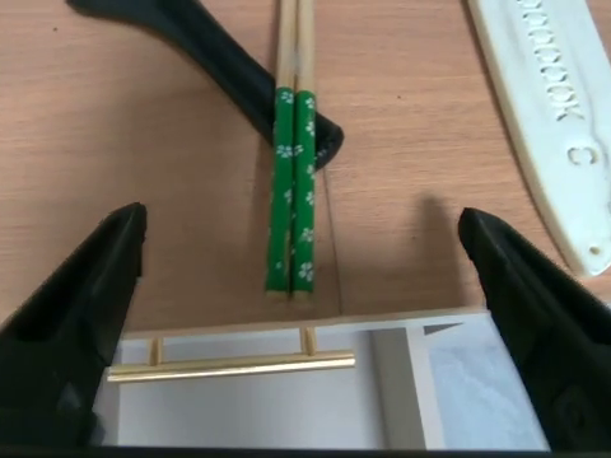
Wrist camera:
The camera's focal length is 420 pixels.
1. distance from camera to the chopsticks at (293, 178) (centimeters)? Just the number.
15.6
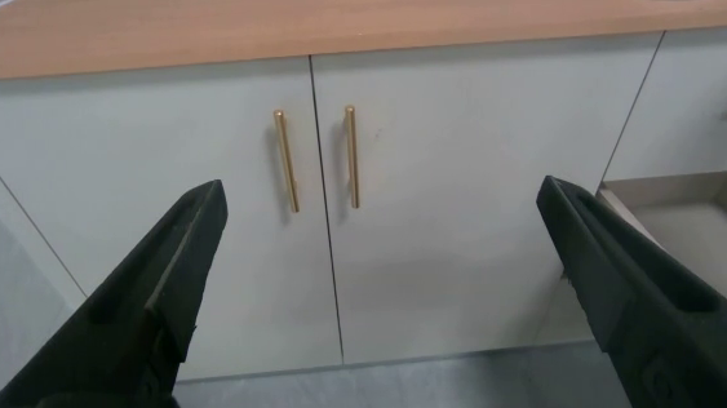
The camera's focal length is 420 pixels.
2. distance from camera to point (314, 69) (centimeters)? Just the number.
46.2
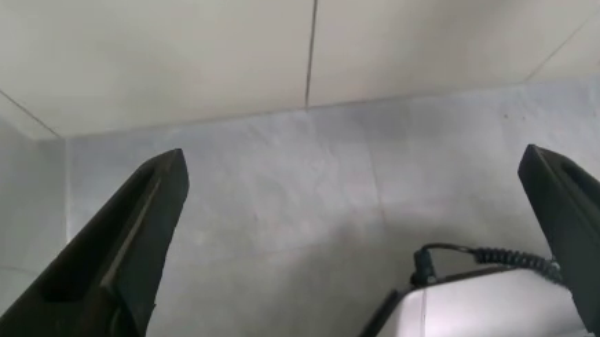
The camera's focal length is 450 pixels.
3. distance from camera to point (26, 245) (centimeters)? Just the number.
66.0
